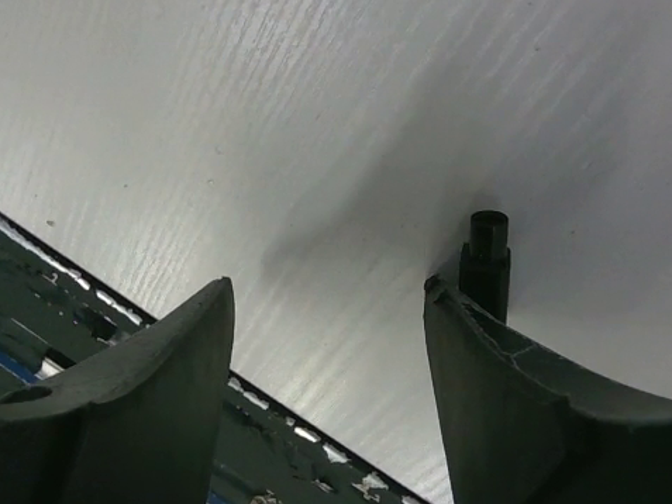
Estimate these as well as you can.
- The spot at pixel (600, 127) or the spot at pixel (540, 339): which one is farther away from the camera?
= spot at pixel (540, 339)
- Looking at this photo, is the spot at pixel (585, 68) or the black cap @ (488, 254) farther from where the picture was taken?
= black cap @ (488, 254)
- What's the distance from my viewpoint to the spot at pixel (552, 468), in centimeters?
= 6.4
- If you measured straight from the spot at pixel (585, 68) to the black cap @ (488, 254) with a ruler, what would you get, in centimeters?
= 4.7
